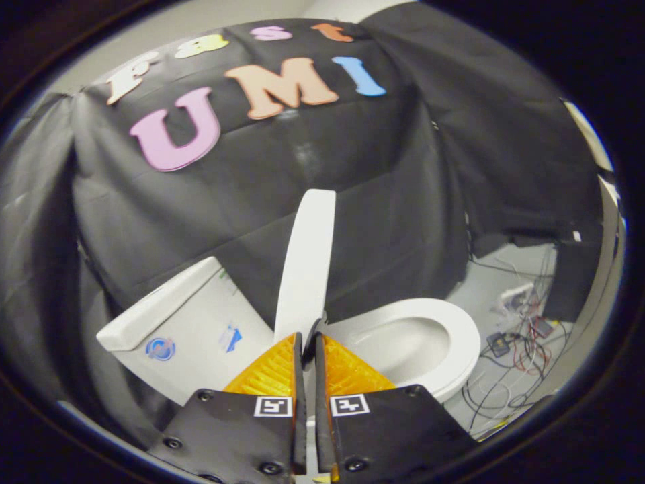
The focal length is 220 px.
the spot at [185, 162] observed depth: 55.4 cm
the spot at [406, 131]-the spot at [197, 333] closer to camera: the spot at [197, 333]
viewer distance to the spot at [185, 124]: 52.1 cm
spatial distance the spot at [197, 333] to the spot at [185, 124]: 70.9 cm
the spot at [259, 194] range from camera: 65.3 cm
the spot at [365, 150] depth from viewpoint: 73.4 cm
